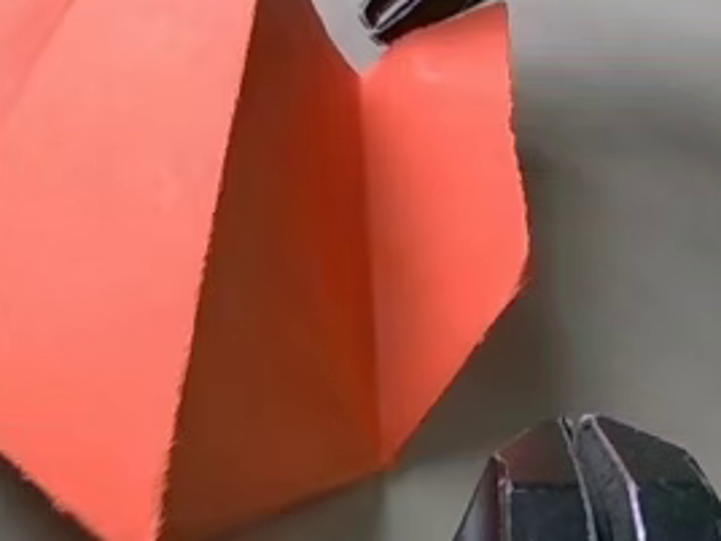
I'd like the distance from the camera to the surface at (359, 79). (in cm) 22.1 cm
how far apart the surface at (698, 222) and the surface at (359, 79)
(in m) 0.081 m
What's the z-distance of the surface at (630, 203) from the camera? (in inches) 9.1 in
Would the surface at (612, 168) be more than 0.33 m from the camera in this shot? no
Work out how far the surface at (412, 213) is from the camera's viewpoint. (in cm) 18.2 cm
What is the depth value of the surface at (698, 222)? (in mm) 232 mm
